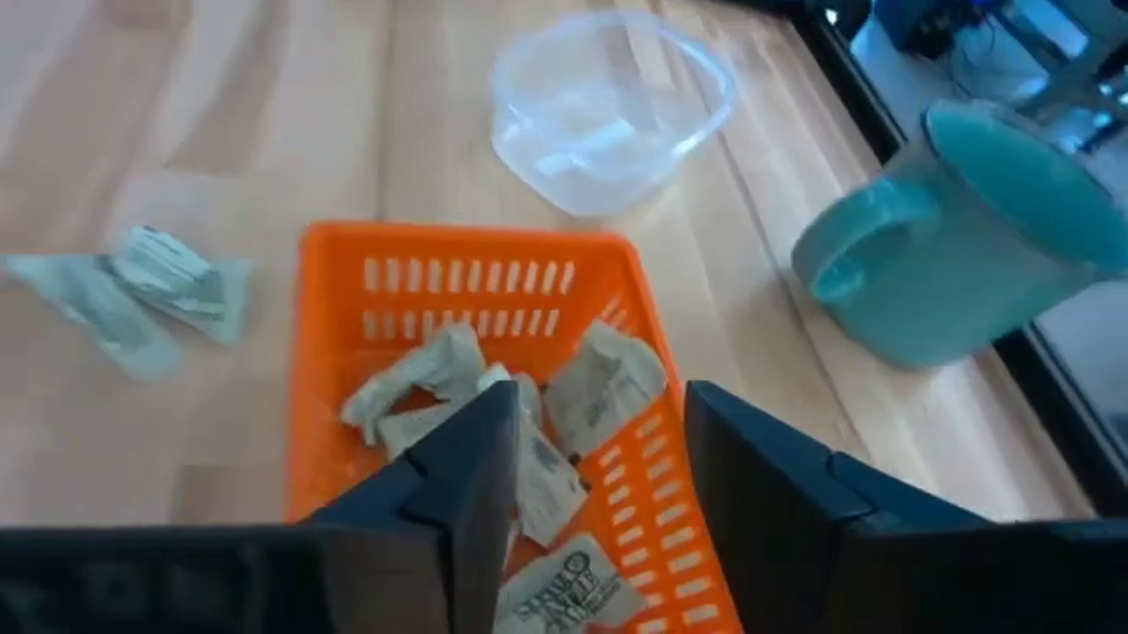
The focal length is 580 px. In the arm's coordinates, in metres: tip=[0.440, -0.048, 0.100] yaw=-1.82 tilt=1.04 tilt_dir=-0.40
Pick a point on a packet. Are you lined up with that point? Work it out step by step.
Packet: at (67, 279)
Going straight down, the gripper lands at: (517, 553)
Offset right in the image ≈ -0.160 m
Offset up in the image ≈ 0.075 m
Image right, in the arm's axes = (cos(yaw), sin(yaw)) = (cos(-1.82), sin(-1.82)) = (-0.247, -0.969)
Image up, in the arm's axes = (-sin(yaw), cos(yaw)) = (0.969, -0.247)
Move = offset right · image right + offset up · image up = -0.160 · (-0.247, -0.969) + 0.075 · (0.969, -0.247) = (0.112, 0.137) m
Goal = tip + move = (0.440, -0.048) + (0.112, 0.137) = (0.552, 0.089) m
Distance to move = √(0.112² + 0.137²) = 0.177 m
Lined up (within 0.02 m)? 0.177 ≥ 0.02, so no
